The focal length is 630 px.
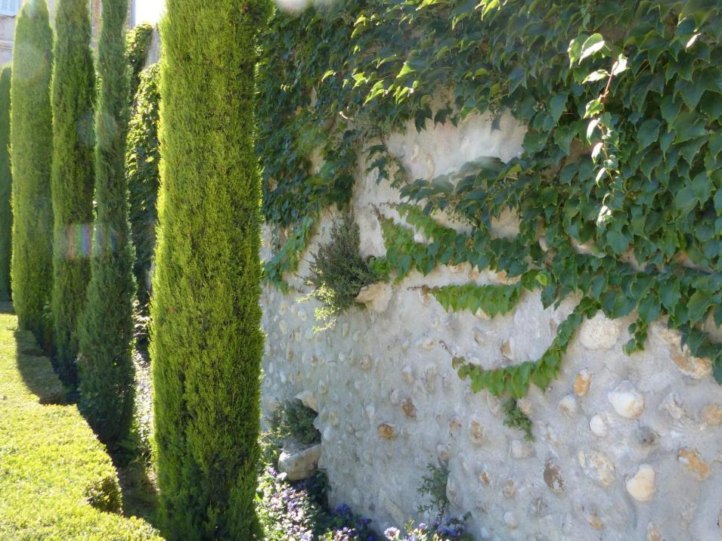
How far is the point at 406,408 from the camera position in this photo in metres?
3.57

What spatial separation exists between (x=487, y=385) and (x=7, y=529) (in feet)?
6.99

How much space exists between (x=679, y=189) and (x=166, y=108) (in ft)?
8.13

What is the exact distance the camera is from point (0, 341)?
712cm

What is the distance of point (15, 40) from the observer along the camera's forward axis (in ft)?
26.9

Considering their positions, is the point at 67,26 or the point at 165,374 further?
the point at 67,26

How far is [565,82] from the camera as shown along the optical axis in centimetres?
227

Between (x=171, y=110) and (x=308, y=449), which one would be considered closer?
(x=171, y=110)

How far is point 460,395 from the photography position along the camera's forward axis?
3158 millimetres

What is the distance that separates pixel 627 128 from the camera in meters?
2.09

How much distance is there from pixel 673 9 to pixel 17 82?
8.45m

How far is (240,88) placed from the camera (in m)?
3.19

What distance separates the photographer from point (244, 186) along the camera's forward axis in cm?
318

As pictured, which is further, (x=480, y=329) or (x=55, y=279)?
(x=55, y=279)

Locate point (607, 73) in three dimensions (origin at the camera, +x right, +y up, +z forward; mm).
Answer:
(822, 657, 2056)

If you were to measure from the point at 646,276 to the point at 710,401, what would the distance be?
45cm

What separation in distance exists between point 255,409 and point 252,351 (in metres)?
0.30

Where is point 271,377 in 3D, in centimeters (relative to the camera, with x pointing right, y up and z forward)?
(-77, -92, 543)

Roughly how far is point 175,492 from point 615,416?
84.0 inches

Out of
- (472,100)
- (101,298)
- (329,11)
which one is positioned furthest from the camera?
(101,298)

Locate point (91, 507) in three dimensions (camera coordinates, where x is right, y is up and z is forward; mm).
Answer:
(-1247, -1099, 2976)

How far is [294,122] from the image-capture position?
4832 mm

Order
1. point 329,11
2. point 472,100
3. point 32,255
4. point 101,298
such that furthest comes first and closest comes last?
point 32,255, point 101,298, point 329,11, point 472,100
